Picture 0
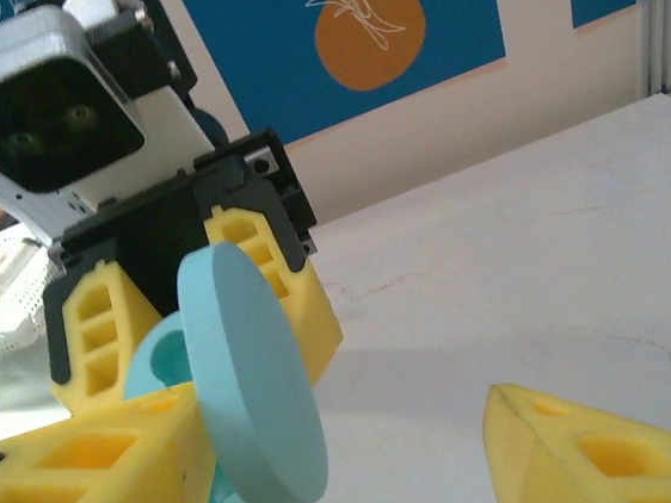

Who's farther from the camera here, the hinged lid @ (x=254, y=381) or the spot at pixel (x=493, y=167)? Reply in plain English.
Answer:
Between the hinged lid @ (x=254, y=381) and the spot at pixel (x=493, y=167), the one lying at greater depth is the spot at pixel (x=493, y=167).
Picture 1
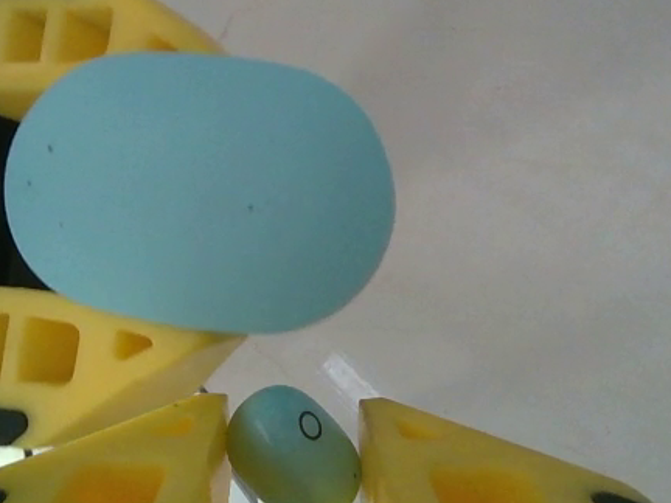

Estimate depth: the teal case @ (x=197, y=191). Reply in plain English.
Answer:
In camera coordinates, the teal case @ (x=197, y=191) has a depth of 3.3 inches.
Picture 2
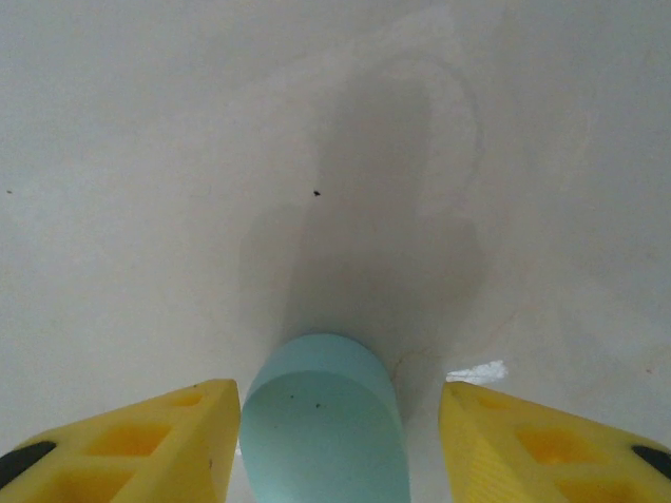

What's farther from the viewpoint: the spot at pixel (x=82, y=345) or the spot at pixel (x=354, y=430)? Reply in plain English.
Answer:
Ranking the spot at pixel (x=82, y=345) and the spot at pixel (x=354, y=430) by depth, the farther comes out as the spot at pixel (x=82, y=345).
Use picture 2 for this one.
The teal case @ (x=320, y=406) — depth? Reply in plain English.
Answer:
From the lens, the teal case @ (x=320, y=406) is about 3.8 inches away.
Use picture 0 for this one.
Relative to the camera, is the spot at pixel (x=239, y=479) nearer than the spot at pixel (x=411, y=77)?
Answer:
Yep
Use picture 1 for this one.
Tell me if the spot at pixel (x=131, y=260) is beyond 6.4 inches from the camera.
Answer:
Nope
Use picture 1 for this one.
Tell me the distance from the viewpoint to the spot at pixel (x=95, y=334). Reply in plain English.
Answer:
The spot at pixel (x=95, y=334) lies at roughly 3.8 inches from the camera.
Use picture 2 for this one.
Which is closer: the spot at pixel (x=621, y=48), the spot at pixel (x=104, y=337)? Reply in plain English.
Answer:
Comparing the spot at pixel (x=621, y=48) and the spot at pixel (x=104, y=337), the smaller distance from the camera belongs to the spot at pixel (x=621, y=48).
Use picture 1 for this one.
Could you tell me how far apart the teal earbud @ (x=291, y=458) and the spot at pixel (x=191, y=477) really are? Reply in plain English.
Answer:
The distance of the teal earbud @ (x=291, y=458) from the spot at pixel (x=191, y=477) is about 0.8 inches.
